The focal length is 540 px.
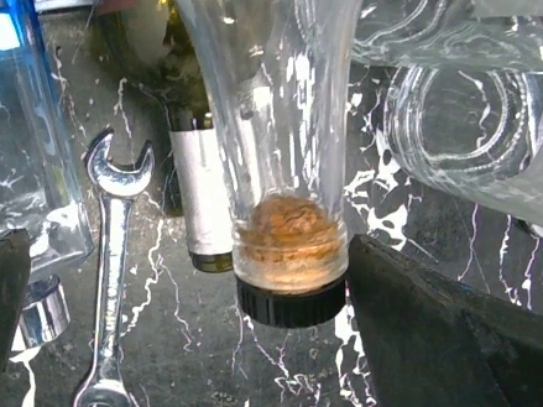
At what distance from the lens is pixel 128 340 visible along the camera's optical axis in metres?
0.300

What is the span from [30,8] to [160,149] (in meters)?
0.108

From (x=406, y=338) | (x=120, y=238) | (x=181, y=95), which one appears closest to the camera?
(x=406, y=338)

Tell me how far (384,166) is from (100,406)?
8.62 inches

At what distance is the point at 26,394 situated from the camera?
28.6 cm

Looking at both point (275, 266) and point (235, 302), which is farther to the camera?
point (235, 302)

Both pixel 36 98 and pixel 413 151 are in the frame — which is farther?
pixel 413 151

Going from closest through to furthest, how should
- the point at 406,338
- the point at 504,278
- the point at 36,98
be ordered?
1. the point at 406,338
2. the point at 36,98
3. the point at 504,278

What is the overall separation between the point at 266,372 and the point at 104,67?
0.209m

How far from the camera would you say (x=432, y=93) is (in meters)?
0.332

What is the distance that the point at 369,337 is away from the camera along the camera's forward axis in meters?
0.138

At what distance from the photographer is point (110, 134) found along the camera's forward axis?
0.265 metres

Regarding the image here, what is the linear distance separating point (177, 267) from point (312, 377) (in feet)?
0.401

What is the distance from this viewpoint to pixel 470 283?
38.3 cm

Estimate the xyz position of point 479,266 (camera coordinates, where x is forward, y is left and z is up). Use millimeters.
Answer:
(381, -137, -42)

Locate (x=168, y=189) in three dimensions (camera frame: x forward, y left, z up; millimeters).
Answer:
(286, 56, 7)

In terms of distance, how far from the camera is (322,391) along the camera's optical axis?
361mm

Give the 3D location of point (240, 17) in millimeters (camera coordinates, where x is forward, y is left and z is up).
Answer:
(111, 7, 39)

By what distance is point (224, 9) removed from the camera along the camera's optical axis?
111 millimetres

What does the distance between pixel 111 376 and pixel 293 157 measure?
22.8 centimetres

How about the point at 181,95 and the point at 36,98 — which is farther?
the point at 181,95

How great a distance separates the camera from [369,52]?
0.276 metres
